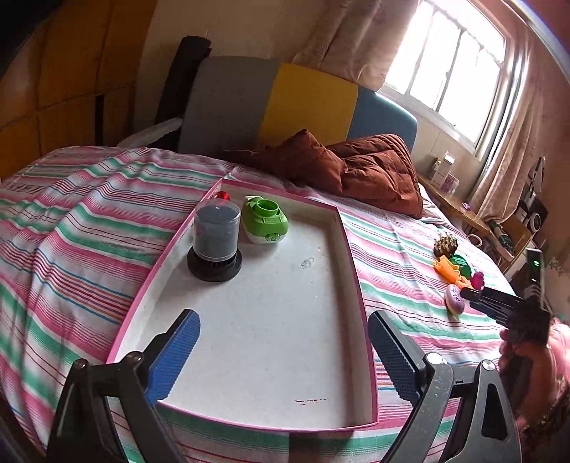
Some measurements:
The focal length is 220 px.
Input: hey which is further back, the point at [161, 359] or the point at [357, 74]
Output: point at [357, 74]
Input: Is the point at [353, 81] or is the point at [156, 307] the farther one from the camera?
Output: point at [353, 81]
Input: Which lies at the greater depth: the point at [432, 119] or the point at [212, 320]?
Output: point at [432, 119]
